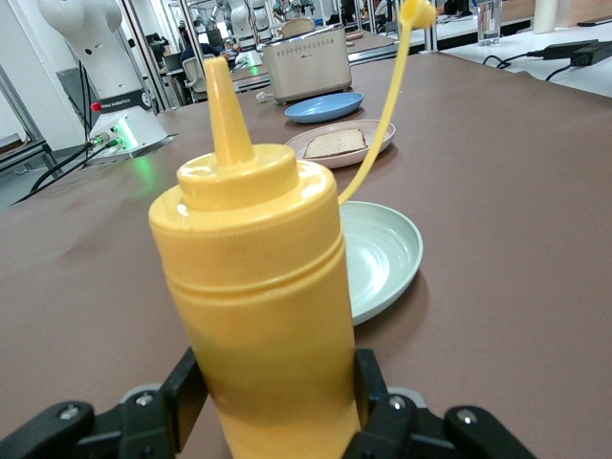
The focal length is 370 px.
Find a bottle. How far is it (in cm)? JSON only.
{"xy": [250, 239], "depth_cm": 8.9}
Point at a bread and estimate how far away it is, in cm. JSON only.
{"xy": [345, 141], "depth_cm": 64.5}
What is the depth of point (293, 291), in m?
0.096
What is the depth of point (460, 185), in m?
0.447
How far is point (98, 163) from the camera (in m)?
0.988
